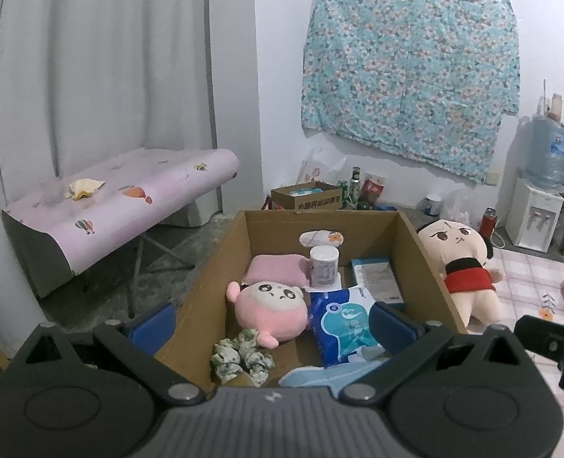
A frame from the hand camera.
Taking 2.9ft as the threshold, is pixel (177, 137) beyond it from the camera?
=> Yes.
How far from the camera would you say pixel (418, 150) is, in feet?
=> 5.2
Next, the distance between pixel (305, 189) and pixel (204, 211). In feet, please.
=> 1.9
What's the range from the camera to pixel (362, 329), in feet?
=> 1.1
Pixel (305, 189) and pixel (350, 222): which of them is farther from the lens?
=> pixel (305, 189)
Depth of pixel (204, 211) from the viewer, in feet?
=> 5.2
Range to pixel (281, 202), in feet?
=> 4.8
